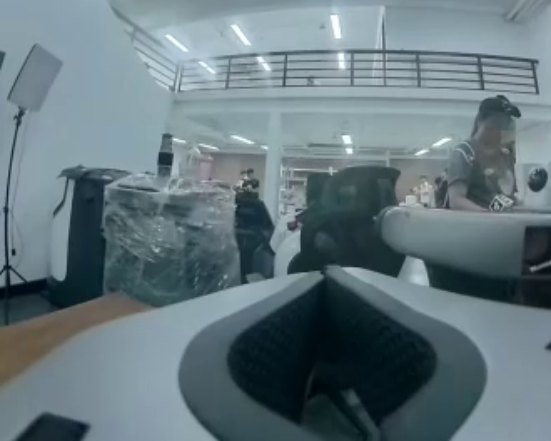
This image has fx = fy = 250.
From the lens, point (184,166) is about 1.47 metres away.
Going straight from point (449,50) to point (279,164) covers 4.26 metres.
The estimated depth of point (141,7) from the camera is 5.03 metres.
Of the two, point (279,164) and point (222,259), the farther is point (279,164).
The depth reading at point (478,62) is 3.28 metres.
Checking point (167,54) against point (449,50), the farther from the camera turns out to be point (167,54).
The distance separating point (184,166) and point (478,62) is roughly 5.53 metres.
